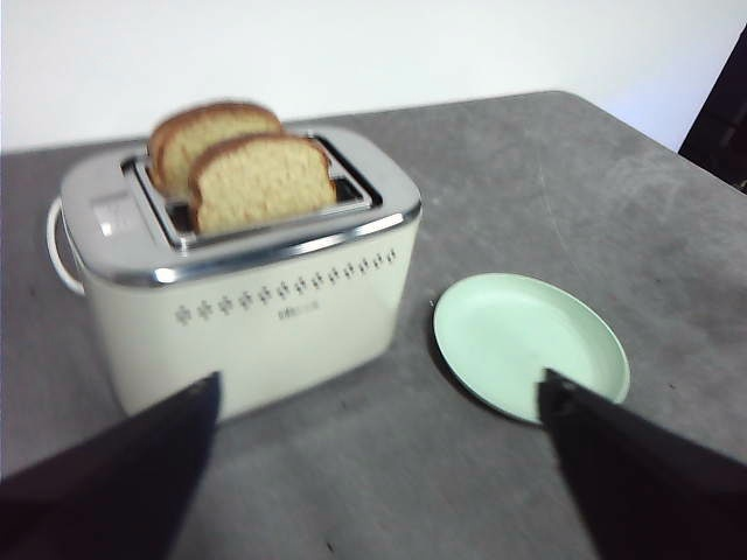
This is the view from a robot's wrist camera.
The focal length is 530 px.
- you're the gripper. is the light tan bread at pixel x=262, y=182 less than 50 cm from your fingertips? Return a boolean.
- true
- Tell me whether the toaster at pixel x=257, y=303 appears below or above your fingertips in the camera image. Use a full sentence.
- The toaster at pixel x=257, y=303 appears above the fingertips in the camera image.
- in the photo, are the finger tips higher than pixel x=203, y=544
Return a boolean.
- True.
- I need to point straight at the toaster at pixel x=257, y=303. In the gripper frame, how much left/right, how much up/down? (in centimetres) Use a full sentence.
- The alignment correction needed for the toaster at pixel x=257, y=303 in the tool frame is 9 cm left and 7 cm down.
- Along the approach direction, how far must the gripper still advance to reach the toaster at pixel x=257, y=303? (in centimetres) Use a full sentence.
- Moving straight along its axis, the tool tip reaches the level of the toaster at pixel x=257, y=303 after 22 cm.
